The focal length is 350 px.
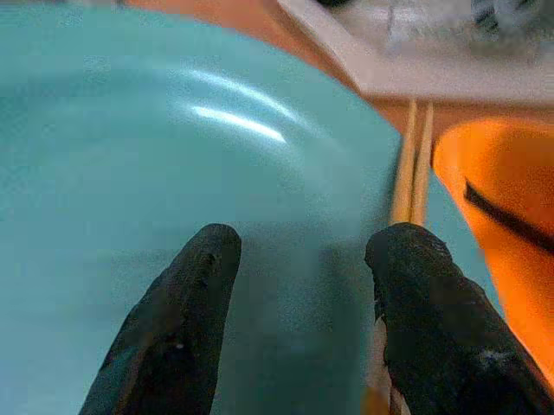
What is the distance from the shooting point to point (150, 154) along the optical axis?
13.9cm

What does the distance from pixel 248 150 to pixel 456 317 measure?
109 millimetres

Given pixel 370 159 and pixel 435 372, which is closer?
pixel 435 372

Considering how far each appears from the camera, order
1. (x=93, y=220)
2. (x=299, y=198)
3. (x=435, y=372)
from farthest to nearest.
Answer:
1. (x=299, y=198)
2. (x=93, y=220)
3. (x=435, y=372)

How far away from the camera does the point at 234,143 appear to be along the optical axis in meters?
0.151

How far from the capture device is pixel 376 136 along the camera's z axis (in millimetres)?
158

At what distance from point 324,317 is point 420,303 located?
4.8 centimetres

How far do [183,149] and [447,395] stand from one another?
0.121 m

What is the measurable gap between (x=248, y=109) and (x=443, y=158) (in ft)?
0.388

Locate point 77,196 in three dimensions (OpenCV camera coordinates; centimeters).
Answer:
(-6.9, -0.2, 12.1)

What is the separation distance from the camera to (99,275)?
4.28 inches

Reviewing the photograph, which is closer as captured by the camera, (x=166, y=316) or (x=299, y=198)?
(x=166, y=316)

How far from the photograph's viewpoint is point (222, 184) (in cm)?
14.0

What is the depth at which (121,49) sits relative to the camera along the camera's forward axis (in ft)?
0.463

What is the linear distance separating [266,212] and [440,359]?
3.36 inches

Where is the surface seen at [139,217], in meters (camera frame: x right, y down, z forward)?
(-0.048, 0.005, 0.123)

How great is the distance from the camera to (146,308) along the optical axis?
0.068 metres

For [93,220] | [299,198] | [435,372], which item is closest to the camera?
[435,372]

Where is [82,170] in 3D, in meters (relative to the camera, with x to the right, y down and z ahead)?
(-0.071, -0.012, 0.127)

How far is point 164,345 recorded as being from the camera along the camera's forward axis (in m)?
0.060

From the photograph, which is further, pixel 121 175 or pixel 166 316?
pixel 121 175

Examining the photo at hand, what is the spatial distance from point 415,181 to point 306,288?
6.6 centimetres

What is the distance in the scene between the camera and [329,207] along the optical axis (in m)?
0.143
